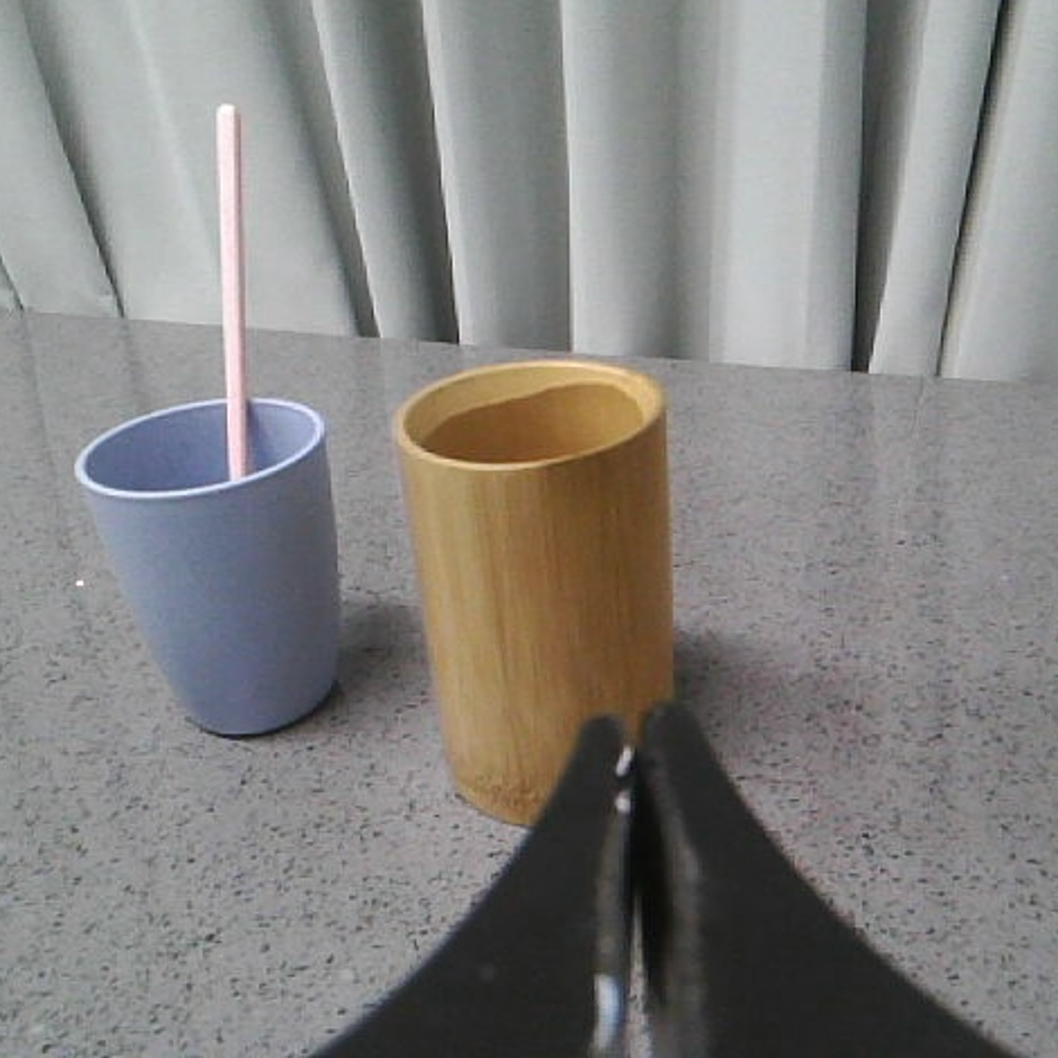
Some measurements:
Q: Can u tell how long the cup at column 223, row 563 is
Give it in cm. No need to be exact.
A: Approx. 12 cm.
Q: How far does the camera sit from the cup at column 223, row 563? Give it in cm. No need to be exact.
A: Approx. 35 cm.
